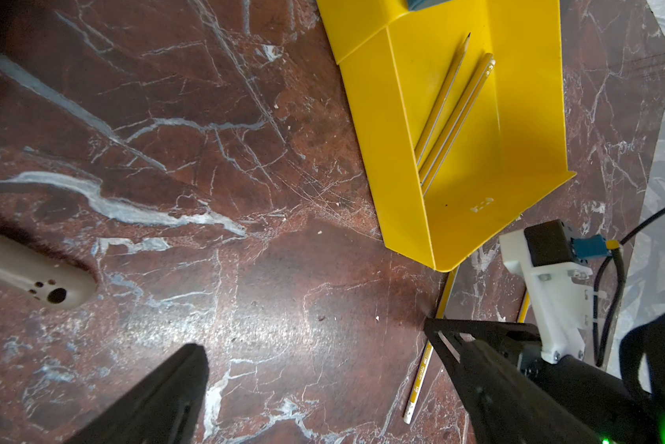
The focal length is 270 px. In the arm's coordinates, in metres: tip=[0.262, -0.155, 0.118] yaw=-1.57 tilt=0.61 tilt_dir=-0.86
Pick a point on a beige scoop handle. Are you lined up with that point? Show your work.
Beige scoop handle: at (17, 269)
Where the gripper would land if it went straight down: (261, 269)
Gap right in the image ≈ -0.117 m
Gap up in the image ≈ 0.020 m
Image right, in the arm's axes = (cos(yaw), sin(yaw)) = (cos(-1.57), sin(-1.57)) = (0.001, -1.000)
Image up, in the arm's axes = (-sin(yaw), cos(yaw)) = (1.000, 0.001)
Move = gap right × image right + gap up × image up = -0.117 × (0.001, -1.000) + 0.020 × (1.000, 0.001) = (0.020, 0.117) m
Target = tip + move = (0.262, -0.155) + (0.020, 0.117) = (0.282, -0.038) m
Distance to move = √(0.020² + 0.117²) = 0.119 m
Lined up (within 0.02 m)? 0.119 ≥ 0.02, so no
